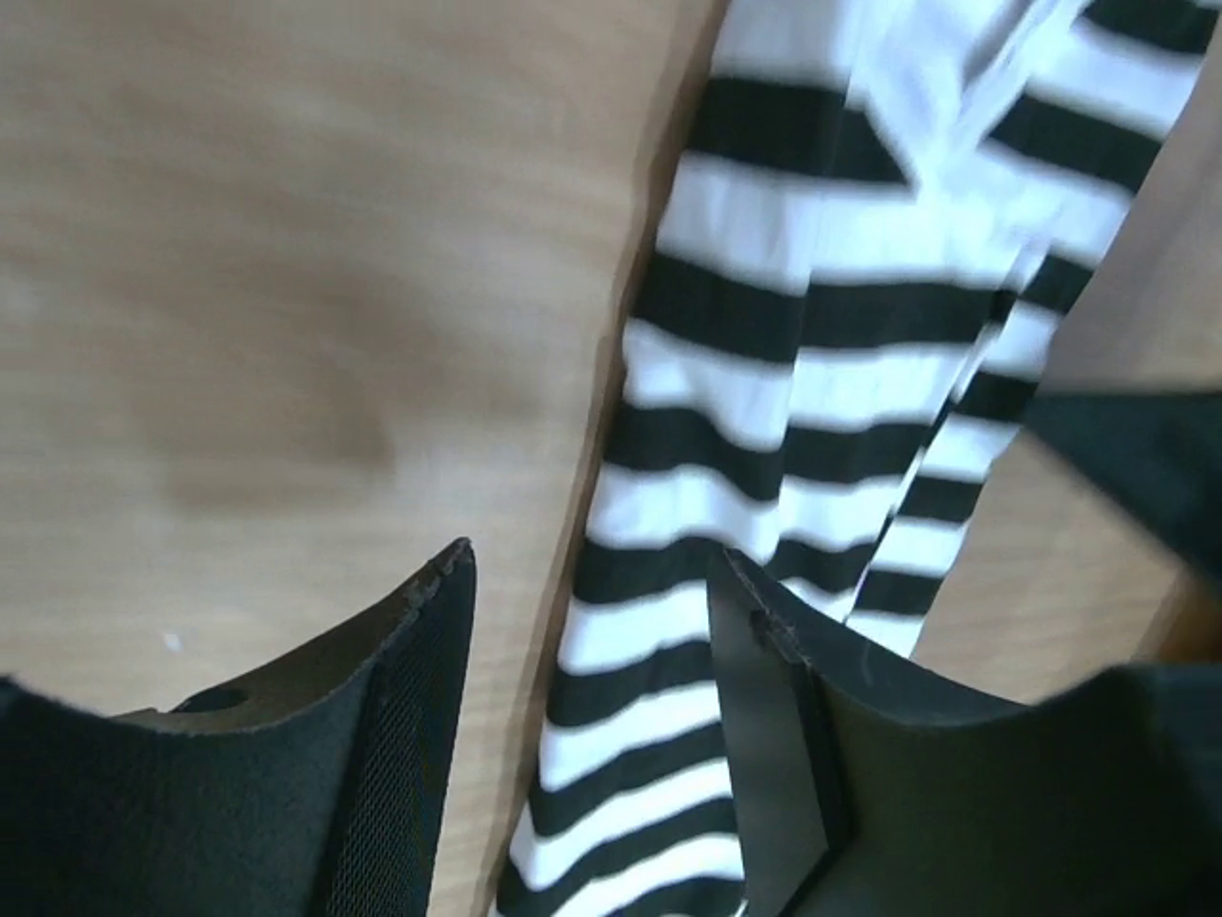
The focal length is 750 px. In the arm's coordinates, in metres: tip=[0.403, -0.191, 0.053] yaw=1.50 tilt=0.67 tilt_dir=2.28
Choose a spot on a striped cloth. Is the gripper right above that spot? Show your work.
Striped cloth: pixel (909, 180)
Spot straight below the gripper: (516, 479)
Offset right in the picture ≈ 0.103 m
Offset up in the picture ≈ 0.066 m
Picture right, in the arm's axes = (cos(yaw), sin(yaw)) = (cos(1.50), sin(1.50)) = (0.071, 0.997)
Picture up, in the arm's axes = (-sin(yaw), cos(yaw)) = (-0.997, 0.071)
Move = offset right * picture right + offset up * picture up = 0.103 * (0.071, 0.997) + 0.066 * (-0.997, 0.071) = (-0.058, 0.107) m
Goal = tip + move = (0.403, -0.191) + (-0.058, 0.107) = (0.345, -0.084) m
Distance to move = sqrt((-0.058)^2 + 0.107^2) = 0.122 m
Lined up (within 0.02 m)? 0.122 >= 0.02, so no
